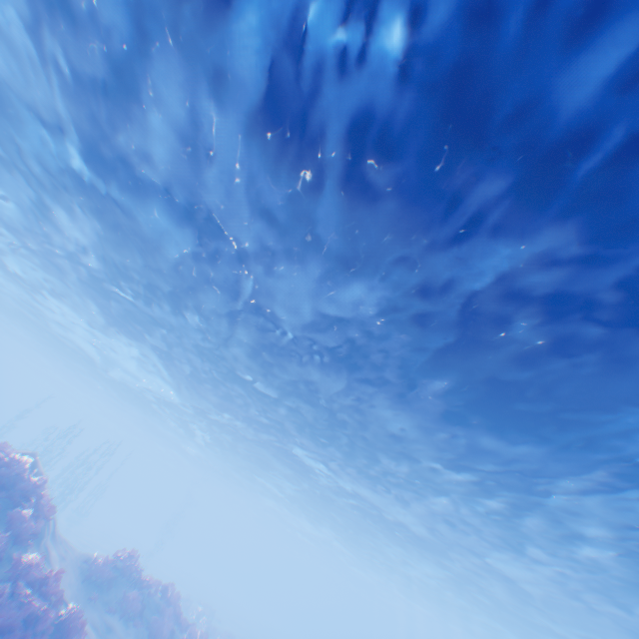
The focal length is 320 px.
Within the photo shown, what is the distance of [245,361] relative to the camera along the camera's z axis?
17.2 metres

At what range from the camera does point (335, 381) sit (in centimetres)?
1423

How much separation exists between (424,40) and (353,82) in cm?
137

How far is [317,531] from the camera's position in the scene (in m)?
46.3

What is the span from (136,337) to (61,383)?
59.4 m

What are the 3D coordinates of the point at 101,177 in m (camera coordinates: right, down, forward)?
(-8.02, -5.23, 11.74)

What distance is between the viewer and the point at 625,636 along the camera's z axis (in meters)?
19.5

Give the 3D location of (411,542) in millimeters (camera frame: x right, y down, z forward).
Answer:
(7796, 18836, 26969)

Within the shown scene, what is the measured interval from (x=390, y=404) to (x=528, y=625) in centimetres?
3181

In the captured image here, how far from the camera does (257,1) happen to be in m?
5.93

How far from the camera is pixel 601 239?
19.8ft

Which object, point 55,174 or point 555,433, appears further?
point 55,174

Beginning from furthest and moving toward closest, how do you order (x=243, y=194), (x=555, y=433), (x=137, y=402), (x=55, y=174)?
(x=137, y=402)
(x=55, y=174)
(x=555, y=433)
(x=243, y=194)

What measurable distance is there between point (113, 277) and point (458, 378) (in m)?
17.7

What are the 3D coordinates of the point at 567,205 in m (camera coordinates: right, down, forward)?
(4.59, -2.12, 5.91)

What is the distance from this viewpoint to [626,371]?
765 cm

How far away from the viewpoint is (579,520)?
42.7ft

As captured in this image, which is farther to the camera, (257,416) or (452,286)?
(257,416)

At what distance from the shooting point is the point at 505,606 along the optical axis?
27.4m

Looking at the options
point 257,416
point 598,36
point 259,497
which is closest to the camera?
point 598,36

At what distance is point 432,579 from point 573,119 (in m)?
41.9

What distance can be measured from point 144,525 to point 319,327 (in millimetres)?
90511

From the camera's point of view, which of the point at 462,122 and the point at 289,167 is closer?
the point at 462,122
